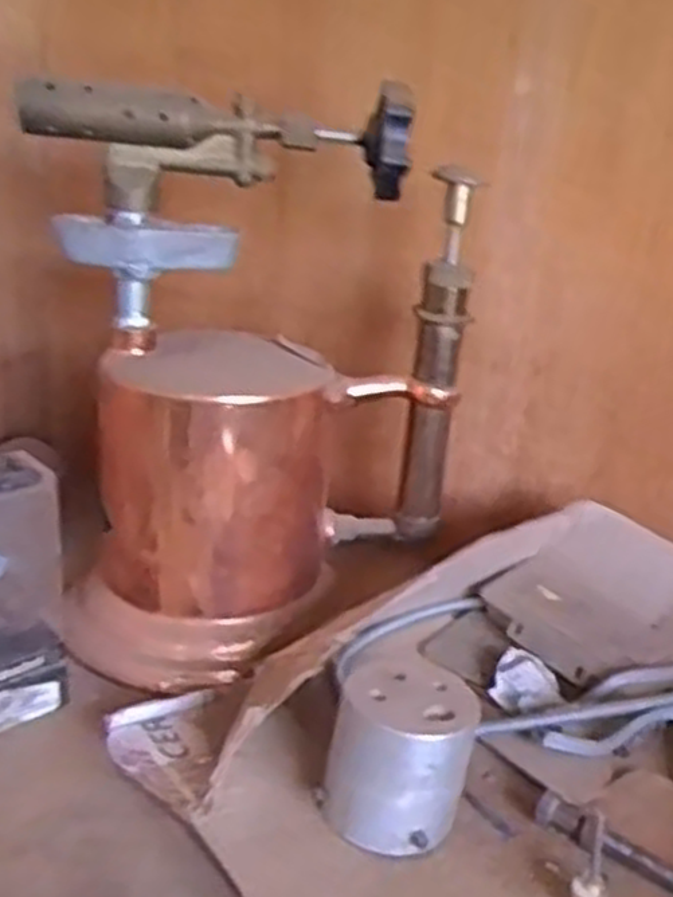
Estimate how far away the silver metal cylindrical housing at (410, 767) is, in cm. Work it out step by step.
Edges: (400, 654), (400, 856)
Actual span ≈ 7.2 cm
Span in the image = 856 - 654 = 202 px
Focal length ≈ 990 px
Depth = focal length × actual span / span in the image = 990 × 7.2 / 202 = 35.3 cm
